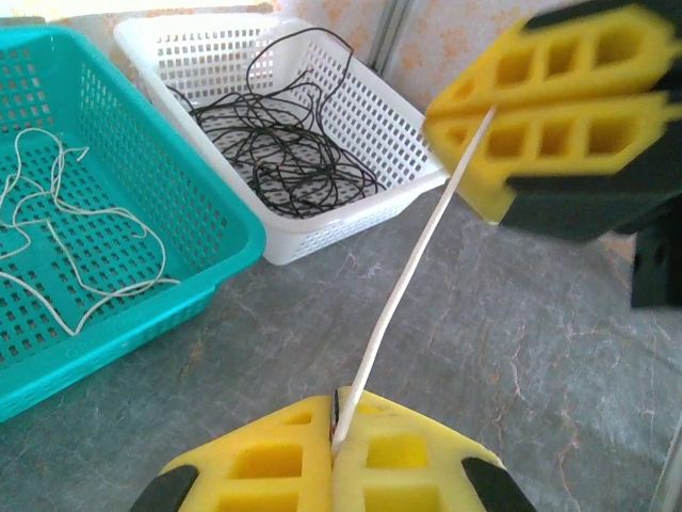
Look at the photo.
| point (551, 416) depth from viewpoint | 40.5 centimetres. |
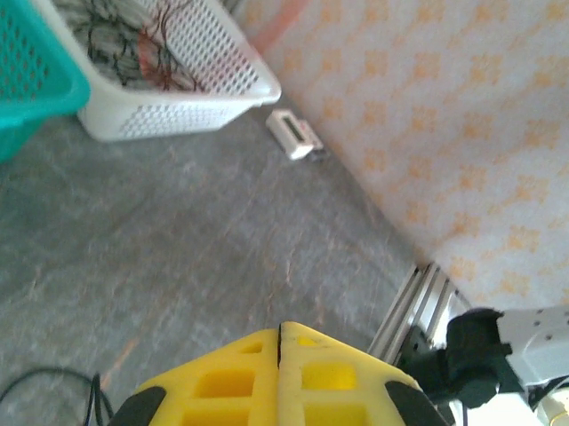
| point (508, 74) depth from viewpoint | 56.8 centimetres. |
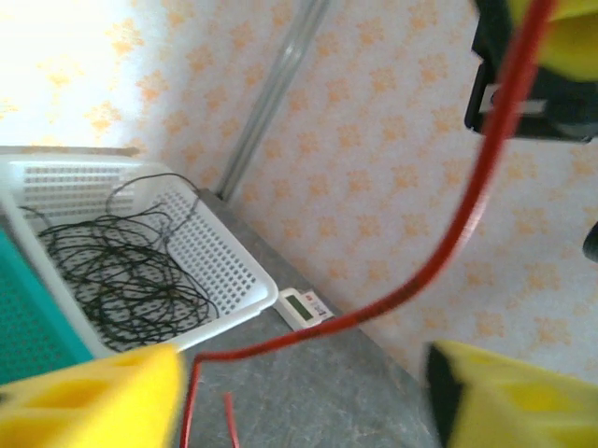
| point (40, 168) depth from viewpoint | 50.4 centimetres. |
